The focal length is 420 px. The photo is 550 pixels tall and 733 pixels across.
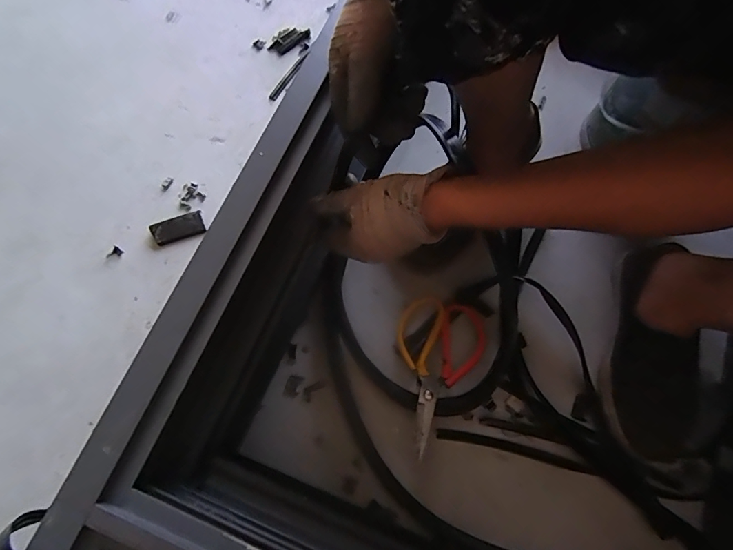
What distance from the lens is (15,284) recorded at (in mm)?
543

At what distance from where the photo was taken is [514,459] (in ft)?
1.56

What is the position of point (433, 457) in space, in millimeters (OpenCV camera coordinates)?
(76, 207, 476)

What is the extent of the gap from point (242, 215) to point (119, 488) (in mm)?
196

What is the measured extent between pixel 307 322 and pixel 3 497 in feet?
1.26

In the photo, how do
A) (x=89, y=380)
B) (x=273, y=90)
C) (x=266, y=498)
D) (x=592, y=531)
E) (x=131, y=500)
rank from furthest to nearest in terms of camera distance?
(x=273, y=90)
(x=89, y=380)
(x=592, y=531)
(x=266, y=498)
(x=131, y=500)

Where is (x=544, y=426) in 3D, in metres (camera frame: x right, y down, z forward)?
(0.205, 0.174, 0.484)

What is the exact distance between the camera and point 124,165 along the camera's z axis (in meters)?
0.60

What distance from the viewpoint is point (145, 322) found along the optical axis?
0.53 meters

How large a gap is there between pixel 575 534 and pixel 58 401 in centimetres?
61.2

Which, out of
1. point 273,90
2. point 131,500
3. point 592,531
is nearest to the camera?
point 131,500

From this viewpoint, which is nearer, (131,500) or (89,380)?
(131,500)

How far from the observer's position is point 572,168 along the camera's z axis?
312 mm

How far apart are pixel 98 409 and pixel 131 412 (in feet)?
0.96

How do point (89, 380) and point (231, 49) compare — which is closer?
point (89, 380)

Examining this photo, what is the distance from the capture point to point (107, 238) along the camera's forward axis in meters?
0.56

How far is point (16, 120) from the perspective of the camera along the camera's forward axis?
25.11 inches

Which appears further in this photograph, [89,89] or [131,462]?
[89,89]

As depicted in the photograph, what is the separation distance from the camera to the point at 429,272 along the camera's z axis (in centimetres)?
55.3

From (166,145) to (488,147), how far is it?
0.46 meters

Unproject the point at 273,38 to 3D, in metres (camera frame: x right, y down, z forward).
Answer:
(-0.149, -0.378, 0.677)

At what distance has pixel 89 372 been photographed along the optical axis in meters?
0.51

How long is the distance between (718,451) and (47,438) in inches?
30.36
